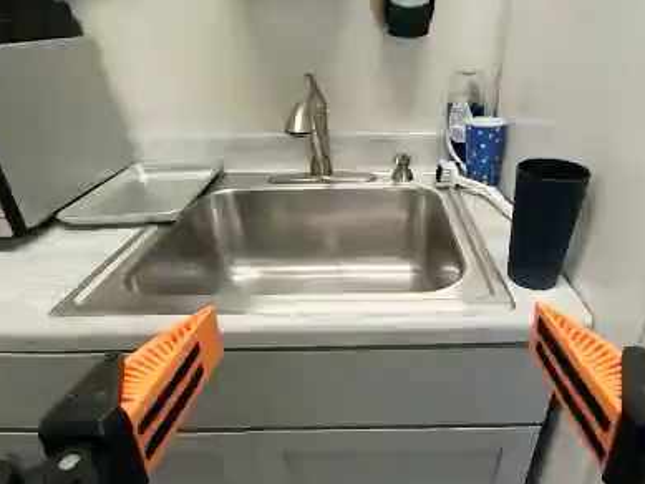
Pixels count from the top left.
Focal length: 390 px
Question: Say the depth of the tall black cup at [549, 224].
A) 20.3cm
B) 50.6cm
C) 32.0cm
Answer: B

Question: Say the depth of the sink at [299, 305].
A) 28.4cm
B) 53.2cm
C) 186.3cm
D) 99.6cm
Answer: B

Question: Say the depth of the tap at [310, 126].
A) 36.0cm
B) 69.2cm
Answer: B

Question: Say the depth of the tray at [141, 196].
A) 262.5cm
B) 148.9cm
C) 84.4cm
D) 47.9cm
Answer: C

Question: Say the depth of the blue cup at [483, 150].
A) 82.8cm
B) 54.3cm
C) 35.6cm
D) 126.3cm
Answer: A

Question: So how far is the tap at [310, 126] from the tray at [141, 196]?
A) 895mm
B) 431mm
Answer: B

